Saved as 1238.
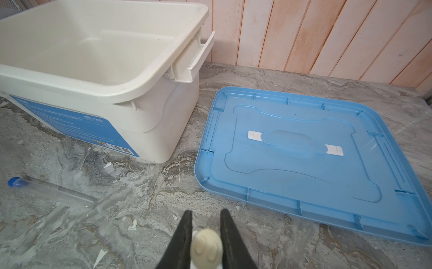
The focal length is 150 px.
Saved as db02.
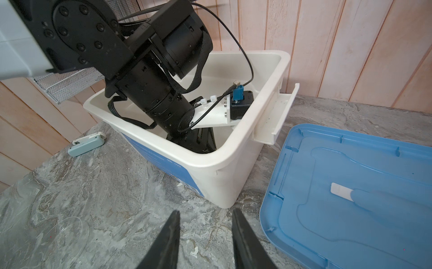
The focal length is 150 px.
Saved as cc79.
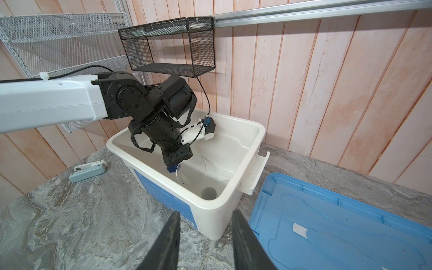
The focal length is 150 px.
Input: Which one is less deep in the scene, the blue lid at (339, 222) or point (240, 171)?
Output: point (240, 171)
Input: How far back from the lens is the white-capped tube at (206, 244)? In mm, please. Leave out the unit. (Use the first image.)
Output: 71
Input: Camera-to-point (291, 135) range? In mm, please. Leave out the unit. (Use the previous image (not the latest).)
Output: 329
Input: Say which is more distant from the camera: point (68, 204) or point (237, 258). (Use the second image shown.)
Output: point (68, 204)
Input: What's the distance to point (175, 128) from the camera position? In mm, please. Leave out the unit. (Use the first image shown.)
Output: 256
